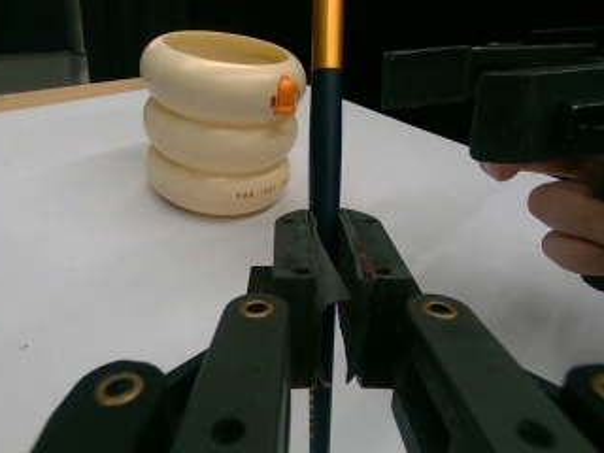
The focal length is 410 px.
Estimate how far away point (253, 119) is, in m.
0.238
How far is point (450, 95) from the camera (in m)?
0.184
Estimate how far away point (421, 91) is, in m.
0.184
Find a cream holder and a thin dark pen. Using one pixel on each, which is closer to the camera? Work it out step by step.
Cream holder: pixel (225, 80), depth ≈ 22.2 cm
Thin dark pen: pixel (319, 170), depth ≈ 9.0 cm
Comparison: 9.0 < 22.2
Answer: thin dark pen
